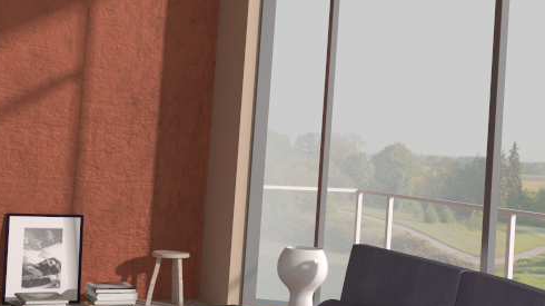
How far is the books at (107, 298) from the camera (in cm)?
605.3
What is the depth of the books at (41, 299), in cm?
588.1
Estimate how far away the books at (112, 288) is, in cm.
606.2
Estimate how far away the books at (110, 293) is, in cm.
605.5
